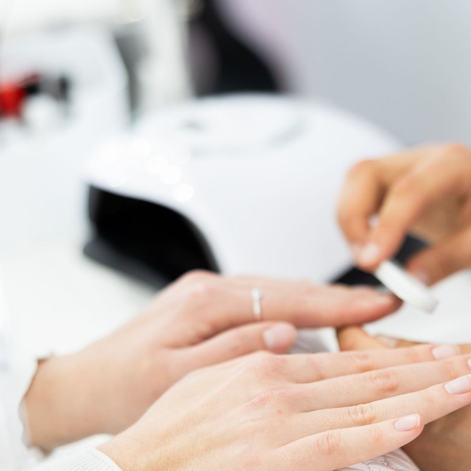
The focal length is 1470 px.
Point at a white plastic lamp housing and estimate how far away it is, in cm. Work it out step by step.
Location: (249, 178)
Endpoints: (97, 152), (339, 192)
Size in pixels = sqrt((339 - 97)^2 + (192 - 152)^2) = 245 px
True size ≈ 15.5 cm
Distance = focal length * true size / size in pixels = 1470 * 15.5 / 245 = 93.0 cm
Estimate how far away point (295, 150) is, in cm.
94.7
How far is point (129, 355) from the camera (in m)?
0.766
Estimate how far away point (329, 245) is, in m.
0.908
